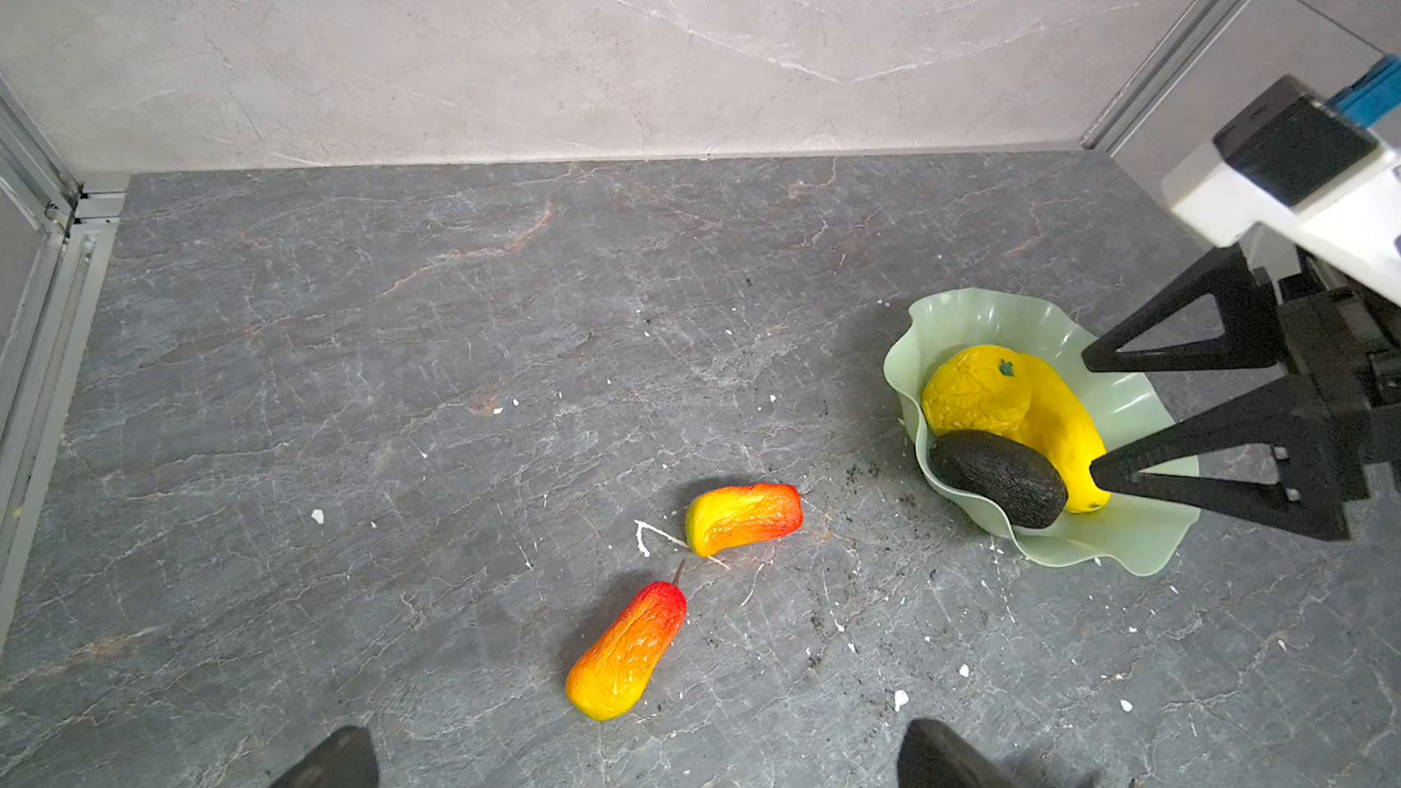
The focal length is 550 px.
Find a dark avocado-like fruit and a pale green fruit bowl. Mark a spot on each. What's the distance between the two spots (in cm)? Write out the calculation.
Dark avocado-like fruit: at (984, 464), depth ≈ 38.4 cm
Pale green fruit bowl: at (1135, 532), depth ≈ 38.3 cm
Offset across the image ≈ 11.5 cm
Depth offset = 38.4 − 38.3 = 0.1 cm
Total distance = √(offset across the image² + depth offset²) = √(11.5² + 0.1²) = 11.5 cm
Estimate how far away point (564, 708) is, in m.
0.31
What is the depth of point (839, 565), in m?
0.38
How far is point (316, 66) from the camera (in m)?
0.44
